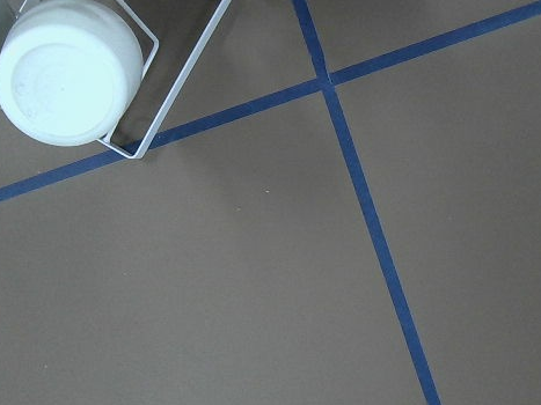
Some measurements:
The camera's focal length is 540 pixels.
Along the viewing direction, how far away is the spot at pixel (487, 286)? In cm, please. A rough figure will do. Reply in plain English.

That's 39 cm.

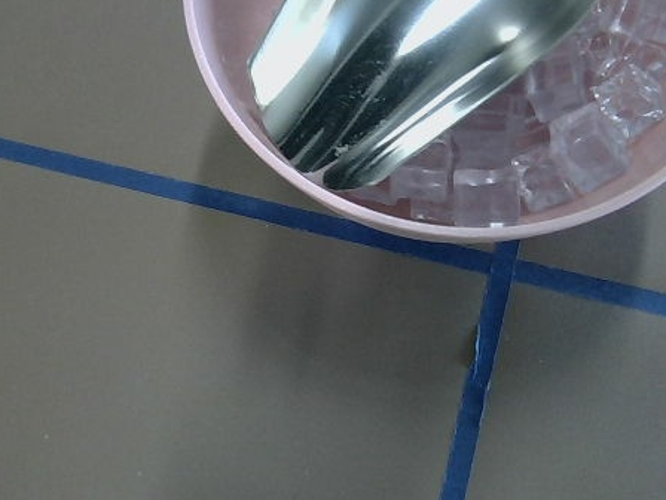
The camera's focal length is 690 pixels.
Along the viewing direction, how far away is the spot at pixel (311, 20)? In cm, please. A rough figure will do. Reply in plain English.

That's 26 cm.

